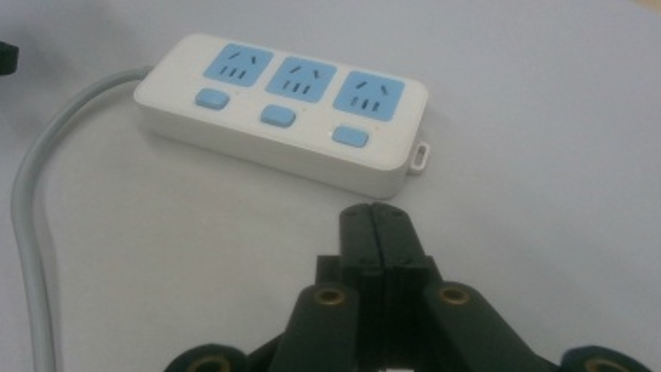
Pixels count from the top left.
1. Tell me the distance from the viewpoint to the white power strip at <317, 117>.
208 millimetres
